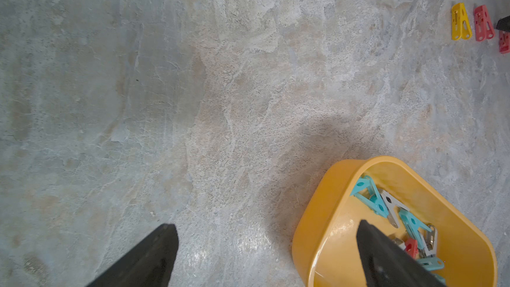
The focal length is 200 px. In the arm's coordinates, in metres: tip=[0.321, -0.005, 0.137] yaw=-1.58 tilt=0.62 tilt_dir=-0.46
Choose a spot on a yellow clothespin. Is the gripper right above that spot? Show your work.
Yellow clothespin: pixel (460, 21)
Where the gripper would land: (235, 177)
Gap right in the picture ~ 0.358 m
Gap up in the picture ~ 0.213 m
Picture right, in the arm's axes = (cos(yaw), sin(yaw)) = (cos(-1.58), sin(-1.58)) = (-0.009, -1.000)
Picture up, in the arm's axes = (-sin(yaw), cos(yaw)) = (1.000, -0.009)
Move = gap right * picture right + gap up * picture up = 0.358 * (-0.009, -1.000) + 0.213 * (1.000, -0.009) = (0.210, -0.360) m
New position = tip + move = (0.321, -0.005) + (0.210, -0.360) = (0.531, -0.365) m
Length of the move = sqrt(0.210**2 + (-0.360)**2) = 0.417 m
Lined up (within 0.02 m)? 0.417 >= 0.02, so no
